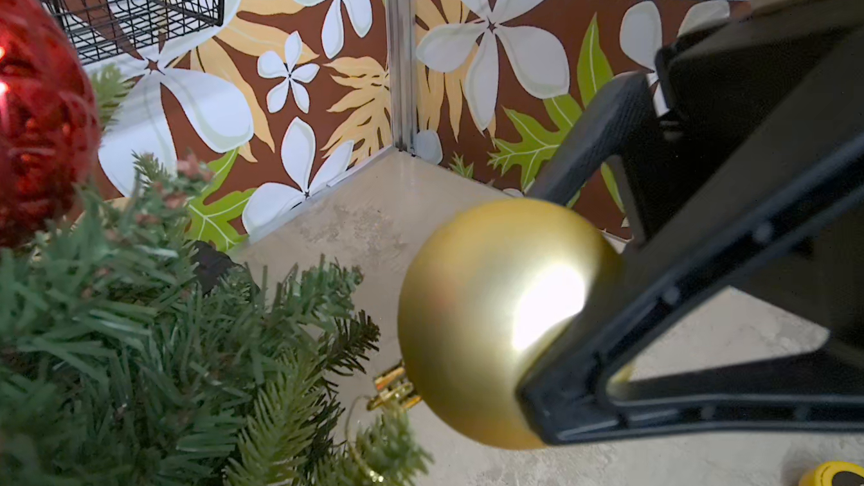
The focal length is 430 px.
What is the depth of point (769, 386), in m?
0.080
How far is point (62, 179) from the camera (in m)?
0.085
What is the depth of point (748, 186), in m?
0.067
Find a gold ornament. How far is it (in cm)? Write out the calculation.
Pixel: (479, 323)
Edge pixels: (448, 425), (542, 202)
Span in pixels = √((542 - 448)² + (425 - 202)²) = 242 px
Real span ≈ 5.2 cm
Depth = focal length × real span / span in pixels = 430 × 5.2 / 242 = 9.2 cm
